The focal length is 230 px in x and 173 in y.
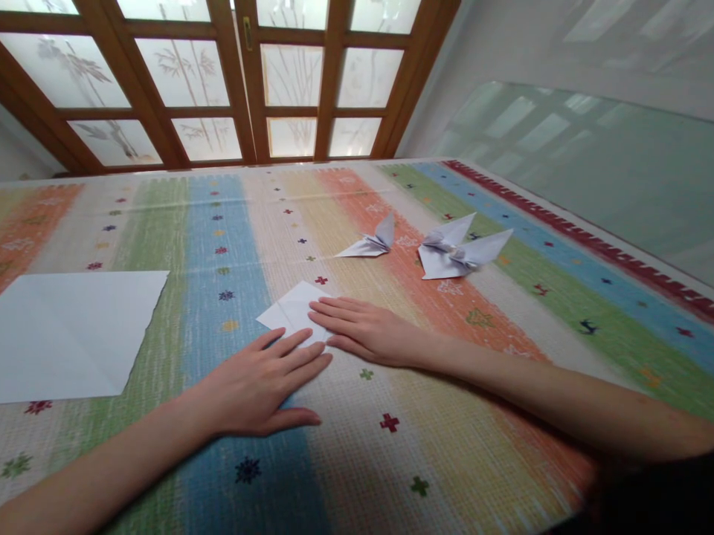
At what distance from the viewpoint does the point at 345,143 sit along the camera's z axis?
1957 millimetres

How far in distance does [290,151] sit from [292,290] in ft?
6.665

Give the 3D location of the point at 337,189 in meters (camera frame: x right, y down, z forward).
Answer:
(-0.053, -0.253, 0.575)

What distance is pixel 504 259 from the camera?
0.501 metres

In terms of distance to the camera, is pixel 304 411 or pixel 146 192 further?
pixel 146 192

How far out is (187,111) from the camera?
1292 mm

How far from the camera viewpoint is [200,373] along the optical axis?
23.1 cm

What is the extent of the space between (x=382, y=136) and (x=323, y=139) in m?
0.521

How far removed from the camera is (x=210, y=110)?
4.451 ft

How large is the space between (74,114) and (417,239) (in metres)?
2.185

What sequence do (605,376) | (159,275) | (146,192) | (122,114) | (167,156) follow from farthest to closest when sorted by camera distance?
(167,156) → (122,114) → (146,192) → (605,376) → (159,275)

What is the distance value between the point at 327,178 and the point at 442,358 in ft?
1.913

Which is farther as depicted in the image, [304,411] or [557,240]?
[557,240]

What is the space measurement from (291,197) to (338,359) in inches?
17.75

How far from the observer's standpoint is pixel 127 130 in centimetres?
124.0

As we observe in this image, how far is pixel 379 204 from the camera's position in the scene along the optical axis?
1.853ft

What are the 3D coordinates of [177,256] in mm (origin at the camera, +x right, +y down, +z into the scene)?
(-301, -26, 333)

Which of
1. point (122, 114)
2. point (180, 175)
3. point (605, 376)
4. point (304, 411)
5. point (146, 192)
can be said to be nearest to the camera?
point (304, 411)

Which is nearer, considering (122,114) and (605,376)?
(605,376)

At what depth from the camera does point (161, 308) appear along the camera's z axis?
26.8 cm

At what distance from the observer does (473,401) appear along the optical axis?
296mm

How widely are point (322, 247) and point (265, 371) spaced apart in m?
0.276

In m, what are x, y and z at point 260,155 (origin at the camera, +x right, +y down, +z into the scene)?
(-0.782, -1.198, 1.747)
